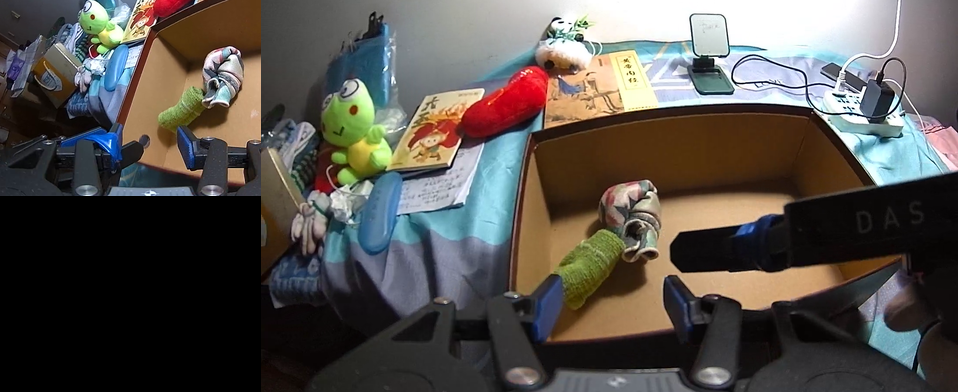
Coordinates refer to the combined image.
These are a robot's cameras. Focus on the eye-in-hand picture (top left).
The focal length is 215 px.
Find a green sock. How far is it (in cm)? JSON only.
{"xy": [182, 109], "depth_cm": 28.3}
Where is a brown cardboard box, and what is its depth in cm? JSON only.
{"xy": [141, 67], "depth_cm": 31.4}
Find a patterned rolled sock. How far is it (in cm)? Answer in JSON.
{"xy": [223, 73], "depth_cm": 27.7}
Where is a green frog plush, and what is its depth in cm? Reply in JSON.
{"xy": [99, 24], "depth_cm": 66.2}
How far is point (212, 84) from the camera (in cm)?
28.4
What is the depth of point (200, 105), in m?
0.280
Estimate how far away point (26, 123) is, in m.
2.046
